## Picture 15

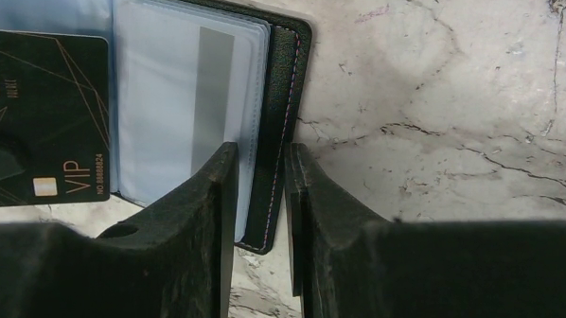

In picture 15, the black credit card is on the left.
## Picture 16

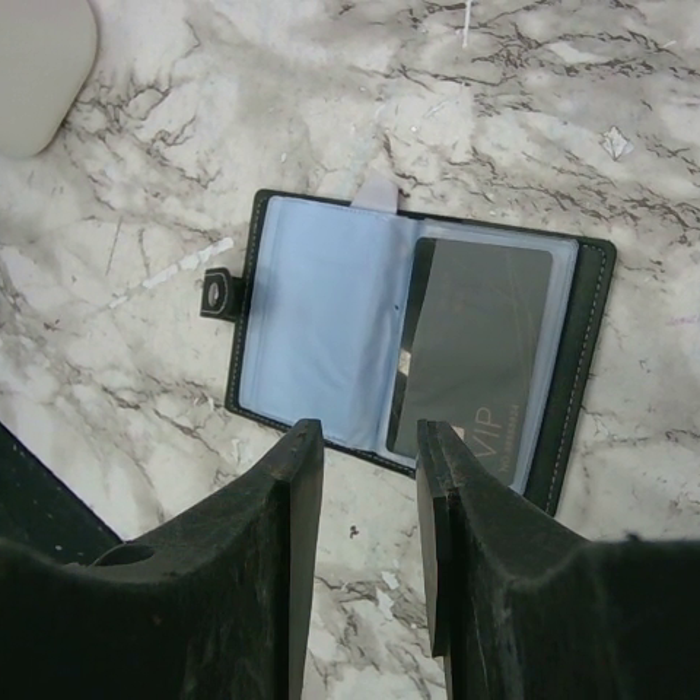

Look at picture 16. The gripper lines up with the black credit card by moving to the right.
